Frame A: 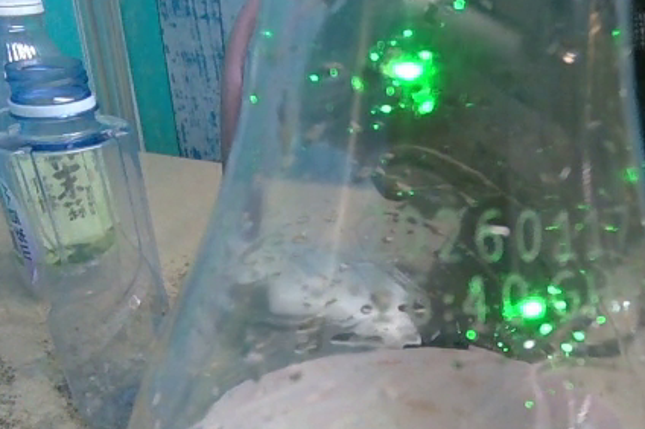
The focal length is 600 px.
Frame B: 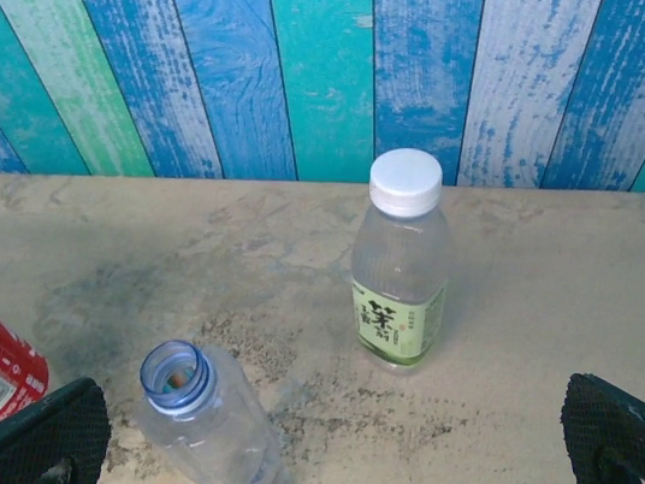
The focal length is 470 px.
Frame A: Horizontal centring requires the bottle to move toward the right.
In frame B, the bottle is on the left.
